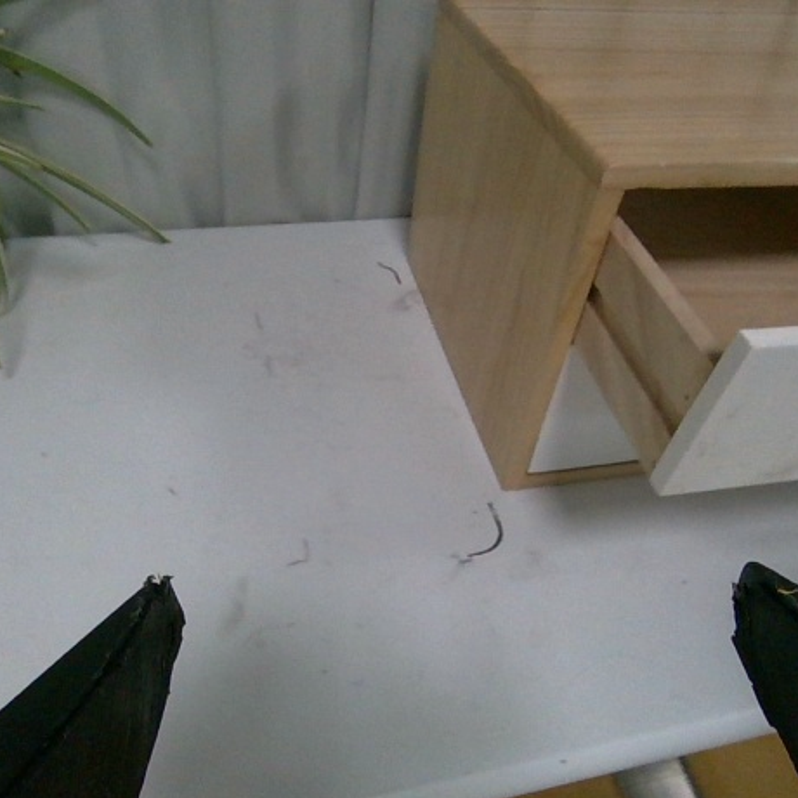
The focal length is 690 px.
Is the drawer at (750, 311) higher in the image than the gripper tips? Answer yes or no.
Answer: Yes.
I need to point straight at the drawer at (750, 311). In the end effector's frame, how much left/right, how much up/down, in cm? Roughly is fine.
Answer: Go 18 cm right and 6 cm down.
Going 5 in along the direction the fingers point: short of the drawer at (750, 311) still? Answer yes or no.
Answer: yes
